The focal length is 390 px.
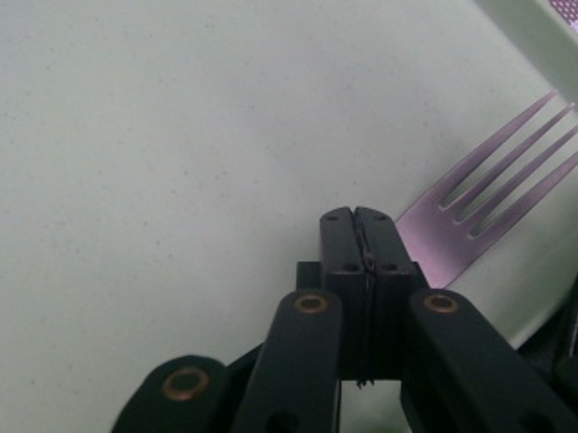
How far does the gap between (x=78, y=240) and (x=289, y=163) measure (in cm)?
6.4

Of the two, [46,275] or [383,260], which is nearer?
[383,260]

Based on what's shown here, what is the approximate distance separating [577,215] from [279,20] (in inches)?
4.43

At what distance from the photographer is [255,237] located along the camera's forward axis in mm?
115

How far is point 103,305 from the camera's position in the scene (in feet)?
0.368

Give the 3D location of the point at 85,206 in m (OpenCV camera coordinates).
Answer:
(-0.058, -0.003, 0.118)

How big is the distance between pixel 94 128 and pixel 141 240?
0.124ft

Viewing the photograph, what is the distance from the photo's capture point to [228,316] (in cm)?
11.1

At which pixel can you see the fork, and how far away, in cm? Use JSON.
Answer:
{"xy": [445, 239], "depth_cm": 11.3}

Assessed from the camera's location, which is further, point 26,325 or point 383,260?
point 26,325

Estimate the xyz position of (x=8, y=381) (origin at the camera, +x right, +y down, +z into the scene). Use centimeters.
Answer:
(-7.4, 4.4, 10.9)

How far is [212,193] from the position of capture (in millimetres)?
118

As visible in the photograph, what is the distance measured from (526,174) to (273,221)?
78mm

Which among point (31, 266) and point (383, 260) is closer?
point (383, 260)

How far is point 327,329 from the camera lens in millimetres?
64

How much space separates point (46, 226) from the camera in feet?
0.383

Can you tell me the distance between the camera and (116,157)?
120 millimetres

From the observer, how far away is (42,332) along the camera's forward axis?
111mm
